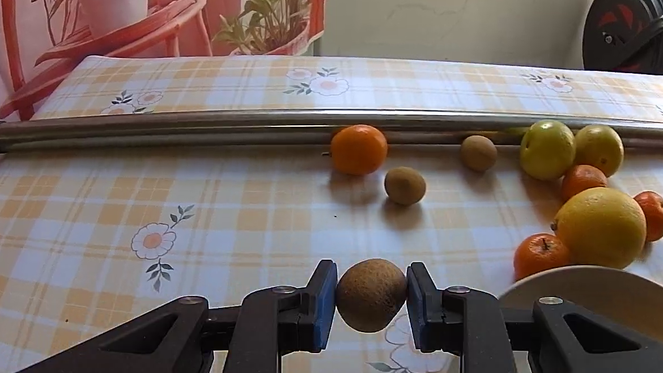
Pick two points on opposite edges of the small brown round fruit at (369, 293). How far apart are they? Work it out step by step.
Real span ≈ 2.6 cm
Edges: (347, 324), (392, 263)
Span in pixels = sqrt((392 - 347)^2 + (324 - 263)^2) = 76 px
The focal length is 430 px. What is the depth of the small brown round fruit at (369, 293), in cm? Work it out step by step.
Distance = focal length * real span / span in pixels = 430 * 2.6 / 76 = 14.7 cm
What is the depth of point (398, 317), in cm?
22.3
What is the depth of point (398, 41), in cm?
143.1
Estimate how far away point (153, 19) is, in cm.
62.7
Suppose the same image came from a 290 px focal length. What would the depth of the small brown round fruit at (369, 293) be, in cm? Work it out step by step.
Distance = focal length * real span / span in pixels = 290 * 2.6 / 76 = 9.9 cm
